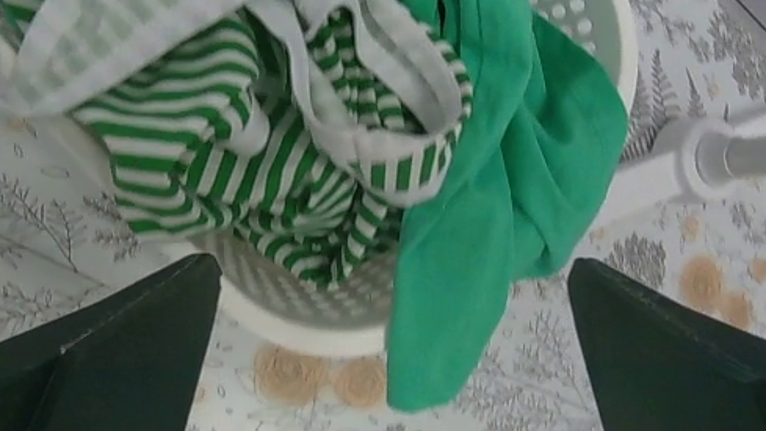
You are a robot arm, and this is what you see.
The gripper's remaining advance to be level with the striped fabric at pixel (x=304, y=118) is 2.8 inches.
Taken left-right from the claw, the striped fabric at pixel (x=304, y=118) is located 1.2 inches to the left.
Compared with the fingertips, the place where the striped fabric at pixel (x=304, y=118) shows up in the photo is higher.
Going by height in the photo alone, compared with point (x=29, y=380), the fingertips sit higher.
